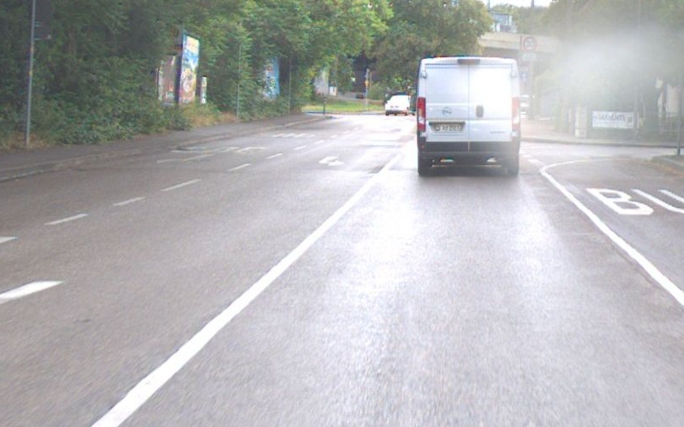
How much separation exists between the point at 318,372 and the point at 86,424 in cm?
154

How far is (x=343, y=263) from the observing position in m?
13.0

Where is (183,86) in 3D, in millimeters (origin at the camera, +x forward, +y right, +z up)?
(52097, -5816, 4496)

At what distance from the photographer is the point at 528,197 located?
2114 centimetres

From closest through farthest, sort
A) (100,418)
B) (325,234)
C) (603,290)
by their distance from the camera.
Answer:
(100,418)
(603,290)
(325,234)

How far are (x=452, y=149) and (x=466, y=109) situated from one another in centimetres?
77

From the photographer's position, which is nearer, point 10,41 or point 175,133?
point 10,41

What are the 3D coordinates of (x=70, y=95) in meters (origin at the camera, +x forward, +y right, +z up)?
(36.50, -6.90, 2.92)

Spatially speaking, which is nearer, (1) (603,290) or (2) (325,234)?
(1) (603,290)

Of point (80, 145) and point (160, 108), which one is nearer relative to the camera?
point (80, 145)

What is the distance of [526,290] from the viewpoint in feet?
36.2

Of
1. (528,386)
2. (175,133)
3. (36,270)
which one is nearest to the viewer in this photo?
(528,386)

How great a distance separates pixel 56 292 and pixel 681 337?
5022 mm

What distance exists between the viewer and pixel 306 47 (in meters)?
74.0

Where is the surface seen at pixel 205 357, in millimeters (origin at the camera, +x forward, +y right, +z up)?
(8393, -792, -801)

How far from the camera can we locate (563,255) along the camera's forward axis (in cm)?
1366

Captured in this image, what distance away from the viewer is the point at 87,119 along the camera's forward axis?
117 feet

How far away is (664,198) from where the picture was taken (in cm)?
2111

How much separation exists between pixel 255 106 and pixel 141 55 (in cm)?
2348

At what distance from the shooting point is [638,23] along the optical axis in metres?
48.6

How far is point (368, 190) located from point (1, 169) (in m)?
6.85

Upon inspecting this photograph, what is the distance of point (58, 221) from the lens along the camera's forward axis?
17.2 m

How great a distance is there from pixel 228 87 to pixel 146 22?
64.5 feet
